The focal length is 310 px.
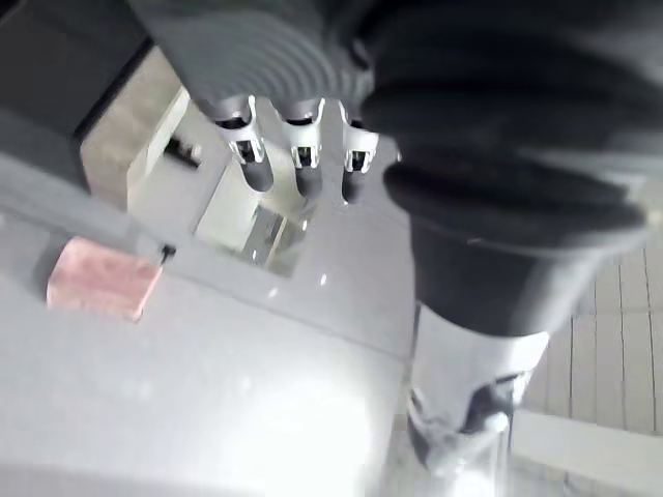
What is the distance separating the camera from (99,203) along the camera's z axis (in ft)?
4.149

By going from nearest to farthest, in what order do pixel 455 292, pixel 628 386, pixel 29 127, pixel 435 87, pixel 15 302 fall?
pixel 435 87 → pixel 455 292 → pixel 29 127 → pixel 15 302 → pixel 628 386

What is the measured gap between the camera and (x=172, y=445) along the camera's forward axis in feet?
4.107

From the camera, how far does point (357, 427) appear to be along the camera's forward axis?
171.2 centimetres

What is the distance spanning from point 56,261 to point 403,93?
152.3 cm

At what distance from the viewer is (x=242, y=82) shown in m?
0.079

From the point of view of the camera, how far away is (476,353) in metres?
0.108

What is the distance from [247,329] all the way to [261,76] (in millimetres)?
1507

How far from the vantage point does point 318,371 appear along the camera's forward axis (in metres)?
1.641

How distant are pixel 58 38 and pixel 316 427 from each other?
182.8cm

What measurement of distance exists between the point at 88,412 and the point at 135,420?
0.518 feet

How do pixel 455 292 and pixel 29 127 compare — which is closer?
pixel 455 292

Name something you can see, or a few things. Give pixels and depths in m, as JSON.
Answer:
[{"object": "pinkish label", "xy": [98, 290], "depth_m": 1.201}]

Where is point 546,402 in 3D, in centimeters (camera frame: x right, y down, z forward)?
(101.7, 69.9, 152.5)

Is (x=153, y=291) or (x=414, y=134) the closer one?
(x=414, y=134)

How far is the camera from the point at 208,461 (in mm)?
1311

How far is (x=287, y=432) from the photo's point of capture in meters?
1.502

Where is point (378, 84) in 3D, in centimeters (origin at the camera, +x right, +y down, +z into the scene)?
(0.8, -3.5, 6.3)
